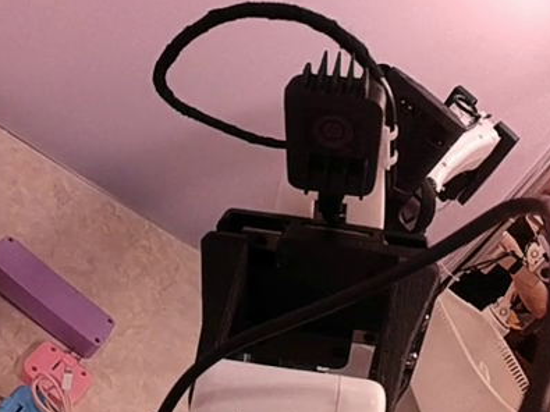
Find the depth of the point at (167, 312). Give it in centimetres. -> About 63.6 cm.
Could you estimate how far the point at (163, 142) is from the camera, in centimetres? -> About 80.2 cm.
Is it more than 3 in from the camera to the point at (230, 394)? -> Yep.
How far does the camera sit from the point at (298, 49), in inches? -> About 28.8 in.
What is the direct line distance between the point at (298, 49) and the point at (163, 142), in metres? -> About 0.268 m.
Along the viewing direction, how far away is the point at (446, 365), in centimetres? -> About 81.5 cm.
